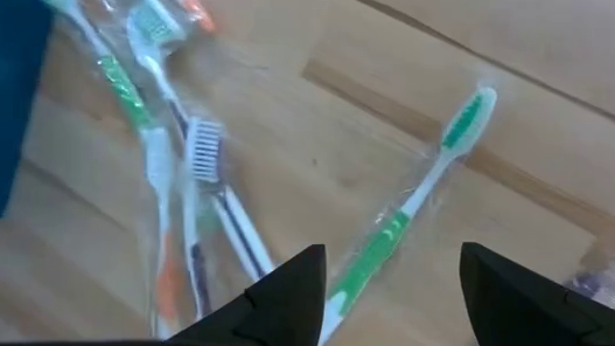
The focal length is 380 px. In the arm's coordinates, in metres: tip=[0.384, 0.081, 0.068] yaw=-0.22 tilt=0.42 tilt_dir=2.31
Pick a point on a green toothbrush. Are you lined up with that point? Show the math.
Green toothbrush: pixel (409, 219)
Where the gripper would land: (442, 219)
Error right in the image: about -0.015 m
Error up in the image: about 0.000 m
Image right, in the arm's axes = (cos(yaw), sin(yaw)) = (cos(-0.22), sin(-0.22)) = (0.976, -0.218)
Image up, in the arm's axes = (-sin(yaw), cos(yaw)) = (0.218, 0.976)
Move = error right * image right + error up * image up = -0.015 * (0.976, -0.218) + 0.000 * (0.218, 0.976) = (-0.015, 0.003) m
Target = tip + move = (0.384, 0.081) + (-0.015, 0.003) = (0.369, 0.084) m
Distance to move = sqrt((-0.015)^2 + 0.003^2) = 0.015 m
Lined up (within 0.02 m)? 0.015 < 0.02, so yes
